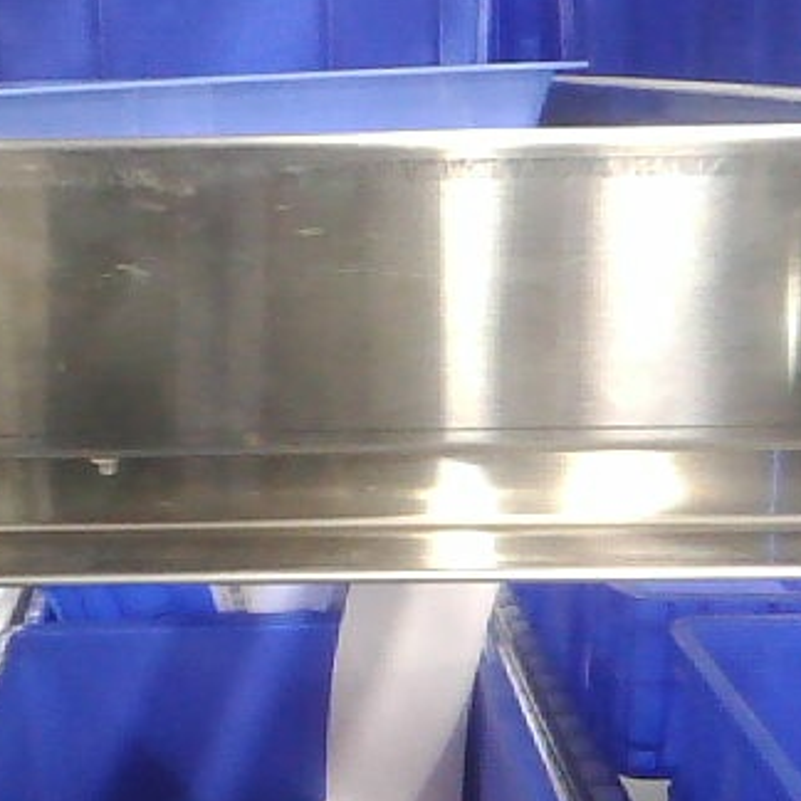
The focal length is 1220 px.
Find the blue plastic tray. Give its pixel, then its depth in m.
(404, 100), 0.491 m
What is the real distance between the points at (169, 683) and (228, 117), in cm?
50.7
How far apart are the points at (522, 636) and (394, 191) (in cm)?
105.9
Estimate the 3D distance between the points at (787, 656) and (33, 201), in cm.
81.8
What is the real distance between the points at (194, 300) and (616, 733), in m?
0.842
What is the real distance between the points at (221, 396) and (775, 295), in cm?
11.9
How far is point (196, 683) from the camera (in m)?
0.886
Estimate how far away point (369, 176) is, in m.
0.251
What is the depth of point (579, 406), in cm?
26.2
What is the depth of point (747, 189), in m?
0.253
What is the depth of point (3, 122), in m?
0.494
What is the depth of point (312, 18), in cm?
72.8
